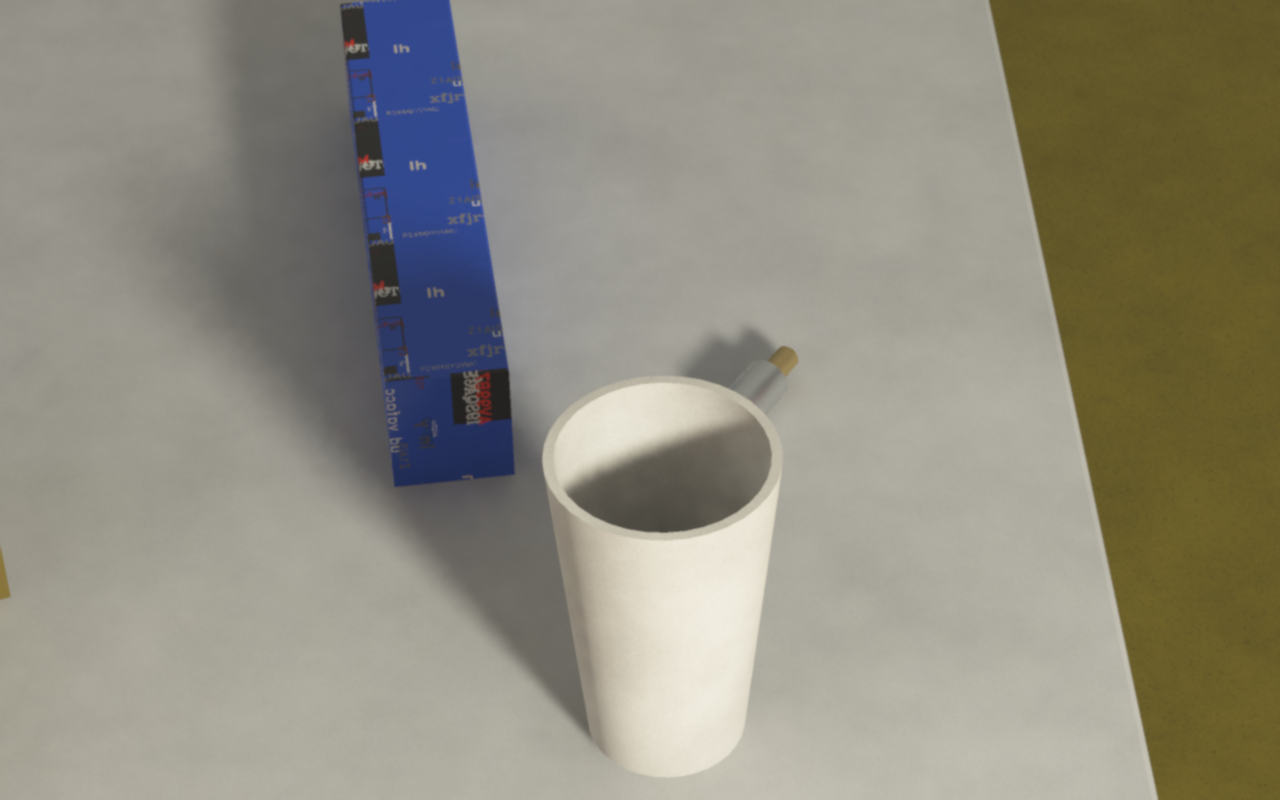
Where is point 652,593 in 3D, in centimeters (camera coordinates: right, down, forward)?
(0.3, 5.3, 94.2)

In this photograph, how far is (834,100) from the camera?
124.2 cm

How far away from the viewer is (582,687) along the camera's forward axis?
1.004m

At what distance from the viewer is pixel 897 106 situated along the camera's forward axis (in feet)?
4.064

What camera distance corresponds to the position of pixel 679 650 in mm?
961

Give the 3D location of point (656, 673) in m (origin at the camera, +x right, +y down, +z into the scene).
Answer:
(0.005, 0.077, 0.969)

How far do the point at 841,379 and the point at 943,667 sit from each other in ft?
0.433

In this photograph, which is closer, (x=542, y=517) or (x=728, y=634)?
(x=728, y=634)

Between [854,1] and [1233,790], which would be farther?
[1233,790]

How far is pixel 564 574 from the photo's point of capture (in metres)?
0.966

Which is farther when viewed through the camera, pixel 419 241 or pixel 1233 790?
pixel 1233 790

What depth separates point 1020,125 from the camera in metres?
2.582

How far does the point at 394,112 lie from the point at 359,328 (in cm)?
7.5

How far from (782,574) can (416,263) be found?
0.157 metres

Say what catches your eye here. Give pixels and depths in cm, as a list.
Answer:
- cup (664, 589): 94.1 cm

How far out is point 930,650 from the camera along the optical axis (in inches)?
40.96

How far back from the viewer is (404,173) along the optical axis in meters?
1.141

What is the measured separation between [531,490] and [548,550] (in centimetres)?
2.8
